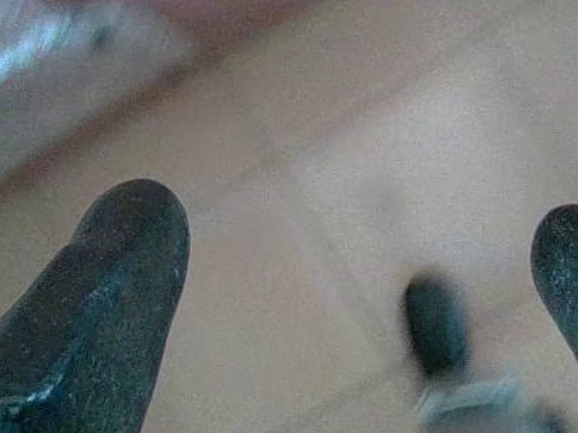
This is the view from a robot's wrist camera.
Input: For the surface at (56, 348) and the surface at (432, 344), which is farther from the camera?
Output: The surface at (432, 344)
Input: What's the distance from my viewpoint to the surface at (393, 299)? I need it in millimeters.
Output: Around 678mm
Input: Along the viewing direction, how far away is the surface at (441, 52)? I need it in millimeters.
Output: Around 651mm
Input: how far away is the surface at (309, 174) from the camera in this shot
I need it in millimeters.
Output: Around 691mm
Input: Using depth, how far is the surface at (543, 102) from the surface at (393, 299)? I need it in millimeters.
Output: Around 292mm
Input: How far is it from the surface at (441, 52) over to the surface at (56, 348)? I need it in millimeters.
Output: Around 656mm
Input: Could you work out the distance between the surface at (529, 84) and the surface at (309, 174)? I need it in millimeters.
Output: Around 282mm
